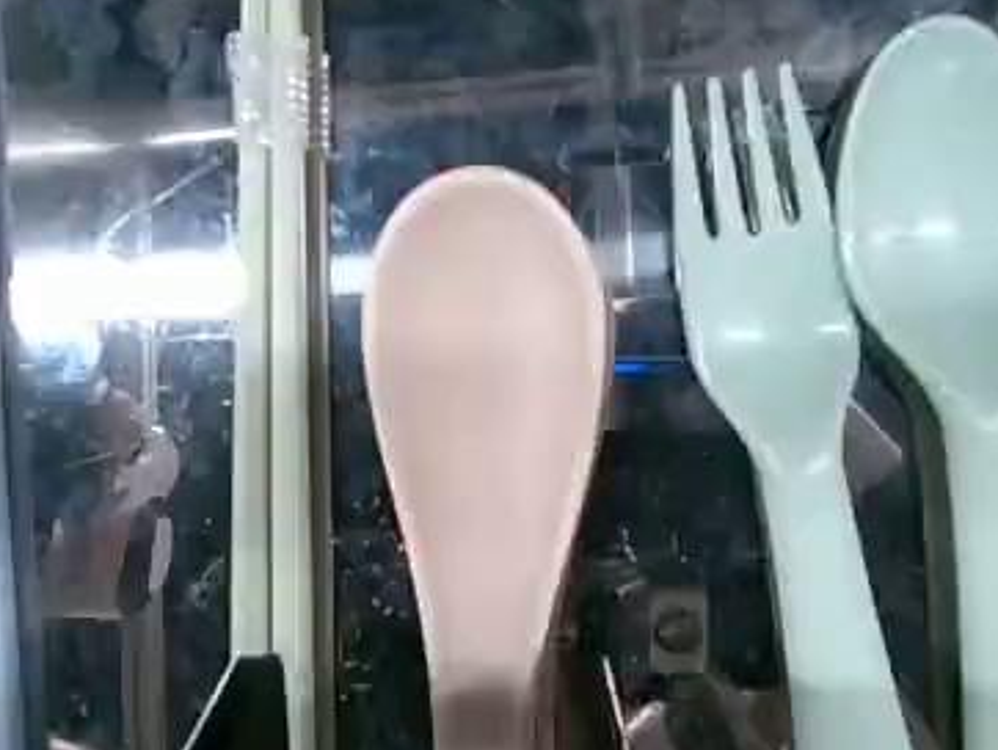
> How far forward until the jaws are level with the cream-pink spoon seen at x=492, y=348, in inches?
0.3 in.
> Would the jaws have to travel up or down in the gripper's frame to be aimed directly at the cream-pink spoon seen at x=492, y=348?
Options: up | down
up
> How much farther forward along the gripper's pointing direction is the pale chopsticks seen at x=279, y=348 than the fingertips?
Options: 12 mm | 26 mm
26 mm
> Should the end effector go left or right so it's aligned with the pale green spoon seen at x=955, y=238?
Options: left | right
right
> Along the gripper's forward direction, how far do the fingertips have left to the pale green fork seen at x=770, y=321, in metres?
0.007 m.
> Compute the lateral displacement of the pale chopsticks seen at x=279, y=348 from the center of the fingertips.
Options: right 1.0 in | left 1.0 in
left 1.0 in
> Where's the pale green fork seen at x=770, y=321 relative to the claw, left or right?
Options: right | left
right
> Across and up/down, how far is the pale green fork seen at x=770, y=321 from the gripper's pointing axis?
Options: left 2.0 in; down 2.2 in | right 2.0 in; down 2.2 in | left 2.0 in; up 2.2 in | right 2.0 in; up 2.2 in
right 2.0 in; up 2.2 in
